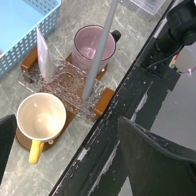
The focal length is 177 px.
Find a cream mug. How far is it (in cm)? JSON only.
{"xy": [41, 118], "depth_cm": 38.5}
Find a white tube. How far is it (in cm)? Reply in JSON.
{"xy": [44, 55], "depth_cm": 29.1}
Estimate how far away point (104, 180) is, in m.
0.388
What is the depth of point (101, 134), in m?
0.423
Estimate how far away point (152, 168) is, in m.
0.084
